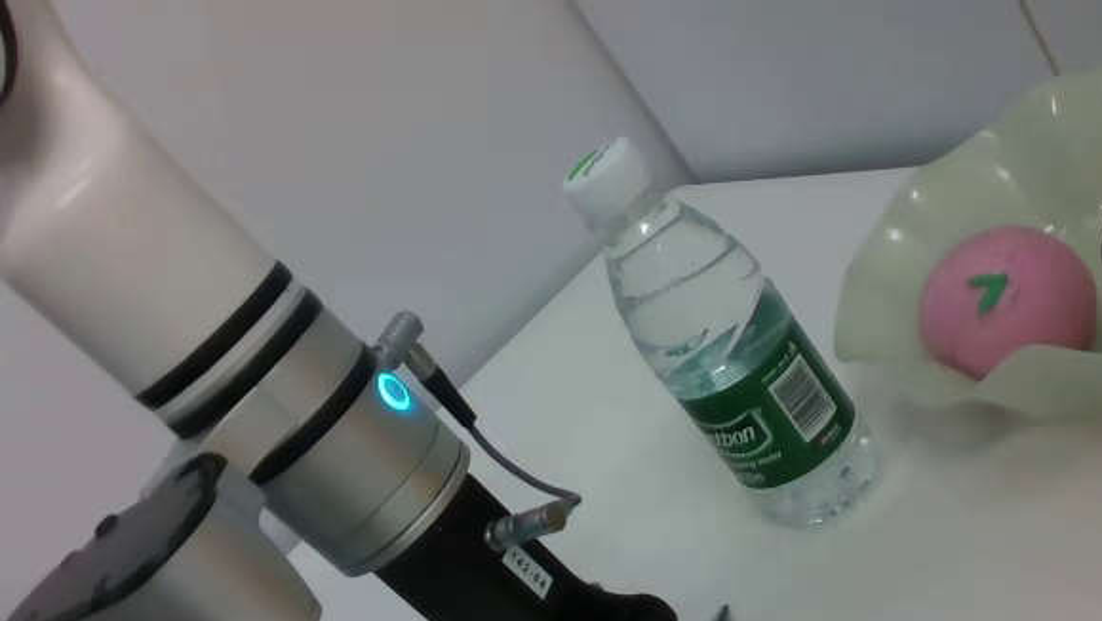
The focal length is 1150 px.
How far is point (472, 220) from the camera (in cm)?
90.4
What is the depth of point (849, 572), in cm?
45.9
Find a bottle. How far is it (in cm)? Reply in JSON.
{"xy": [733, 362], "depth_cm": 44.7}
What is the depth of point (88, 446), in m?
0.798
